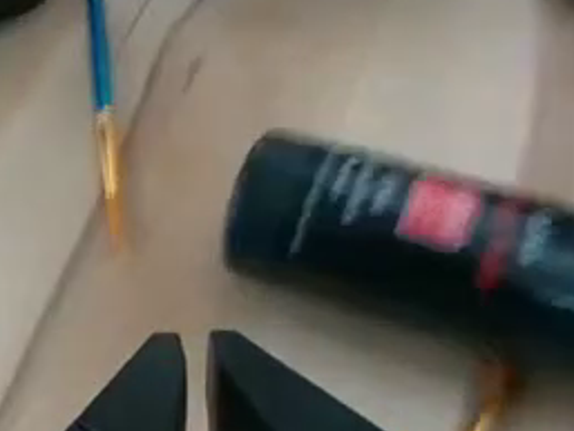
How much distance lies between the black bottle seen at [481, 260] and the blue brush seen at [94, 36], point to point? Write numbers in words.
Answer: one hundred thirty millimetres
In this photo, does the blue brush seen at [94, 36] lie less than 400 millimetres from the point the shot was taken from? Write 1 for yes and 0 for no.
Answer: 1
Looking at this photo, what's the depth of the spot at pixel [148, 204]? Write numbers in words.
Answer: one hundred eighty-three millimetres
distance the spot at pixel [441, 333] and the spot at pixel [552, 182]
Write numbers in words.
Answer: fifty-nine millimetres
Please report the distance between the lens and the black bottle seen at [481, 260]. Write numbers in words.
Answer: one hundred forty-three millimetres
